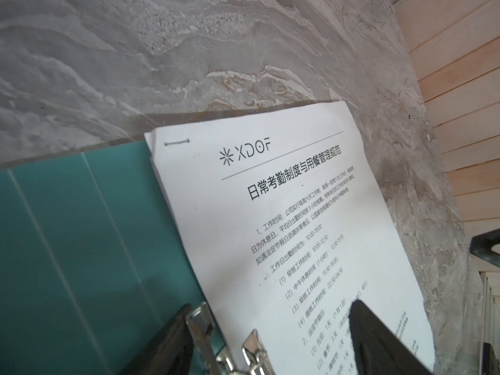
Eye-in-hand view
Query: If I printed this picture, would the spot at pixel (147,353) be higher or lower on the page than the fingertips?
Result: lower
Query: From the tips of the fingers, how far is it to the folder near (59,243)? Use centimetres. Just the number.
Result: 8.6
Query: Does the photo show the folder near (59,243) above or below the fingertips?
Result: above
